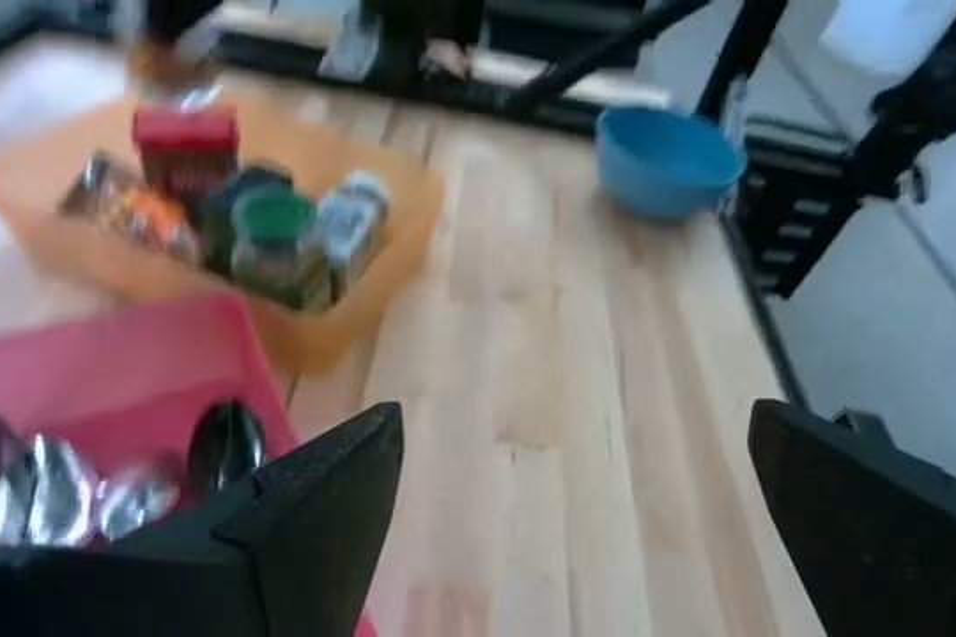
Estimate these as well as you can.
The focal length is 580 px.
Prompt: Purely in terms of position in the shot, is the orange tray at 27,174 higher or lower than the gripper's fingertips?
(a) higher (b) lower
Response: a

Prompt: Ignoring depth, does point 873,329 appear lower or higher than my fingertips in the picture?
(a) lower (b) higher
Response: b

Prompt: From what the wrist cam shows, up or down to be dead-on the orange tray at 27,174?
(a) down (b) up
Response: b

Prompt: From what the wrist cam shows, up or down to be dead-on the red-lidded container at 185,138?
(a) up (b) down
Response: a

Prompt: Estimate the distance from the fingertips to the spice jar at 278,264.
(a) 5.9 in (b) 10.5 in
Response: b

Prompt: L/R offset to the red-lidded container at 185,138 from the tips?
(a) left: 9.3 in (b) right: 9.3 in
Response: a

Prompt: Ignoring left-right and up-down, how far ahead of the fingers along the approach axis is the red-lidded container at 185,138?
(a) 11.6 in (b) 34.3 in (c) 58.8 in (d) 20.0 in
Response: a

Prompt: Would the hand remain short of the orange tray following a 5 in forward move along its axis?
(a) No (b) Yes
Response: b

